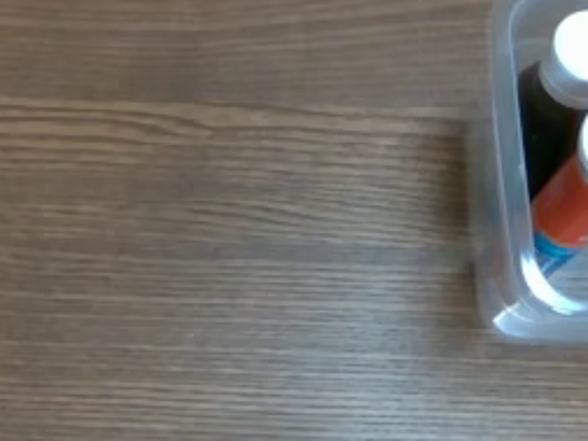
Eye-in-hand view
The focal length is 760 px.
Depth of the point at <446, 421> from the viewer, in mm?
326 mm
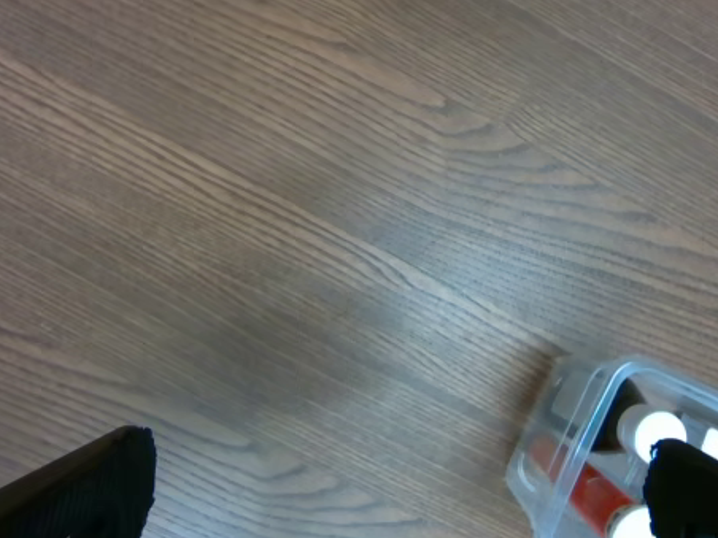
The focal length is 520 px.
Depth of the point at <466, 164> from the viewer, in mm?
377 mm
